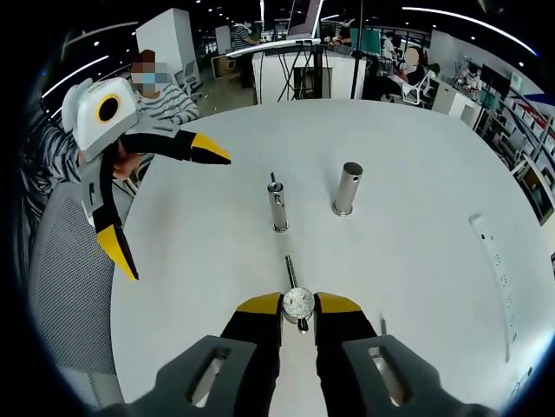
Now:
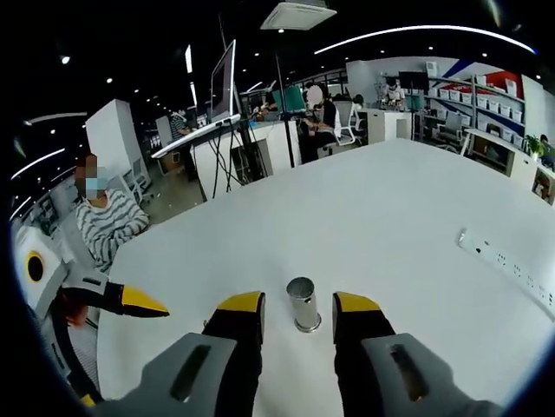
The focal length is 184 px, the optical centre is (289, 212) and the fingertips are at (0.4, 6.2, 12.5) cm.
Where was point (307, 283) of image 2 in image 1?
[358, 167]
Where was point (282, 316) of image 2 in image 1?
[322, 194]
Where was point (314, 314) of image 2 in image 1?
[348, 204]
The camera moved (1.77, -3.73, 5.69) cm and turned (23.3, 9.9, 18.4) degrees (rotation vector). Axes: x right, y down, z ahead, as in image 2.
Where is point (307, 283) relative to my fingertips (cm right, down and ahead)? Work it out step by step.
Same point in image 1: (358, 167)
Lens distortion: too large to triangulate
Estimated depth ≈ 12.3 cm
Right of the camera ≈ 1.3 cm
Down from the camera ≈ 5.0 cm
Offset = (right, down, depth) - fingertips = (1.3, 5.0, 12.3) - (0.4, 6.2, 12.5) = (0.9, -1.2, -0.2) cm
Between the fingers? maybe
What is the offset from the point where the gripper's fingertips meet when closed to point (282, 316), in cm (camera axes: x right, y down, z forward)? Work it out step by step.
Same point in image 1: (322, 194)
Lens distortion: too large to triangulate
Estimated depth ≈ 16.4 cm
Right of the camera ≈ -0.7 cm
Down from the camera ≈ 10.4 cm
Offset = (right, down, depth) - fingertips = (-0.7, 10.4, 16.4) - (0.4, 6.2, 12.5) = (-1.1, 4.2, 3.9) cm
Between the fingers? no
